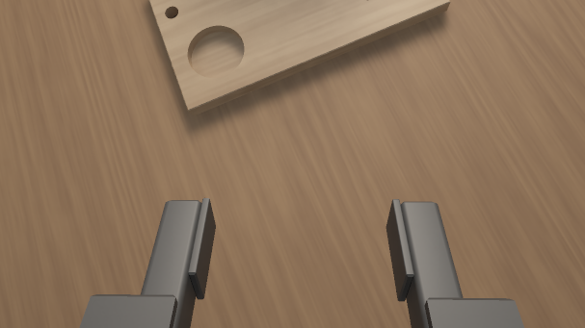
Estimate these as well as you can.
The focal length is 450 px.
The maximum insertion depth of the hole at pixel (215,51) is 7 mm.
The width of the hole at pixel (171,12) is 8 mm.
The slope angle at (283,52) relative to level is 0 deg.
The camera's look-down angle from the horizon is 77 deg.
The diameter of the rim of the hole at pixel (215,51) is 33 mm.
